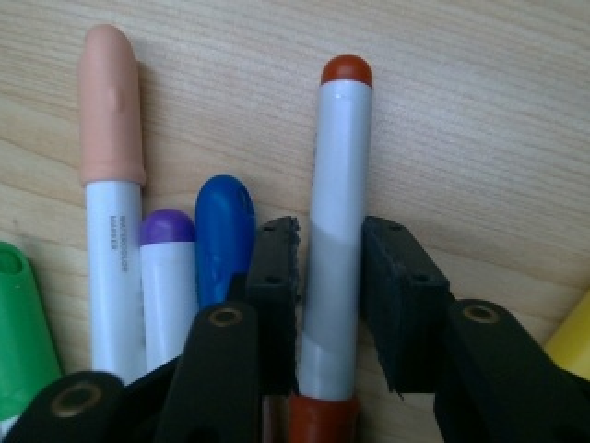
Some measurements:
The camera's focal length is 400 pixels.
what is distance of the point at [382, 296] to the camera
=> 77 mm
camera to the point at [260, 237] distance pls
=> 89 mm
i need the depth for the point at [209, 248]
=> 104 mm
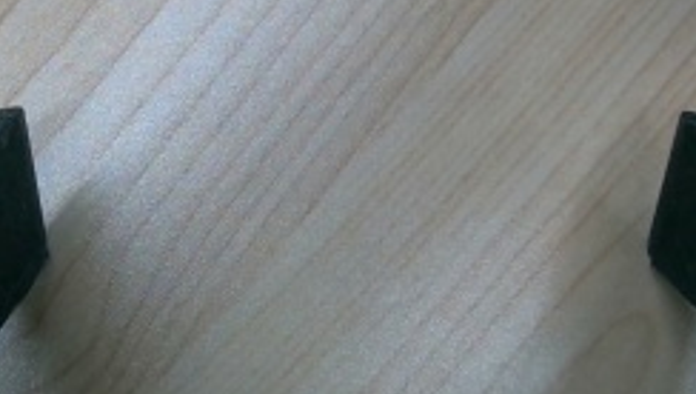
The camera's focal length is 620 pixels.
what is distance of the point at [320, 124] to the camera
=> 103 mm
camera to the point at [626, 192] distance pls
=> 104 mm
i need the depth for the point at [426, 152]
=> 103 mm
